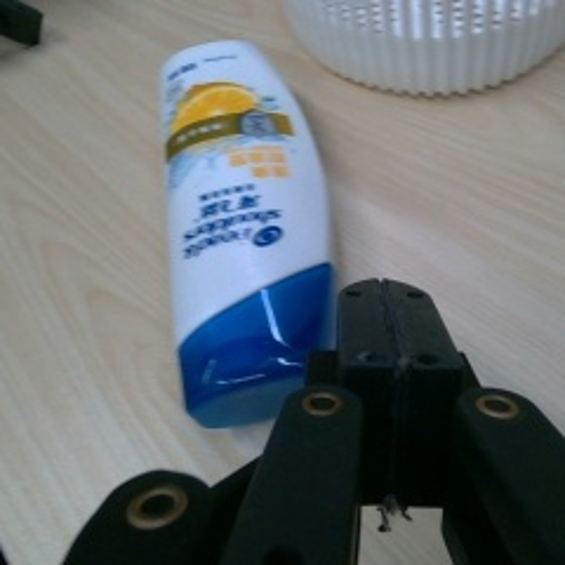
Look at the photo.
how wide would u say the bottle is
I'd put it at 5.4 cm.
